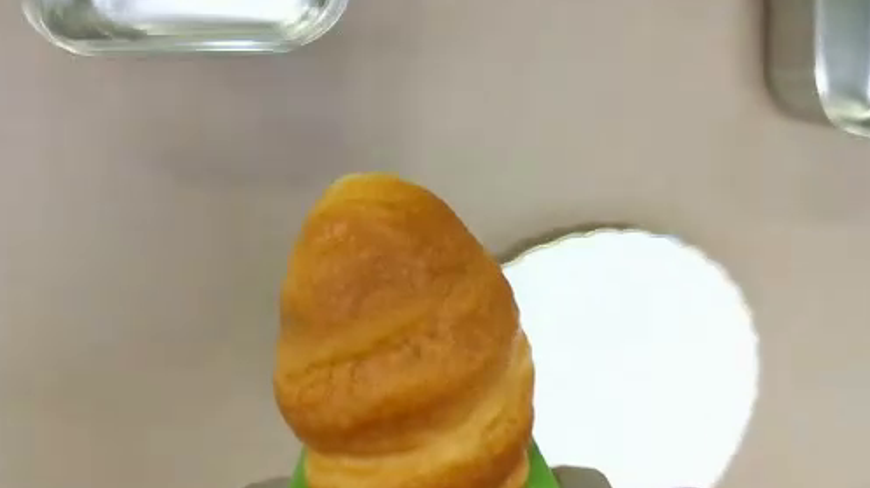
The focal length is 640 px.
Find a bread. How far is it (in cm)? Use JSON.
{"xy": [403, 373], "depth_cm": 9.7}
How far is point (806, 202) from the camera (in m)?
0.33
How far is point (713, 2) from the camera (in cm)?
29.1
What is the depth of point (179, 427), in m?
0.32
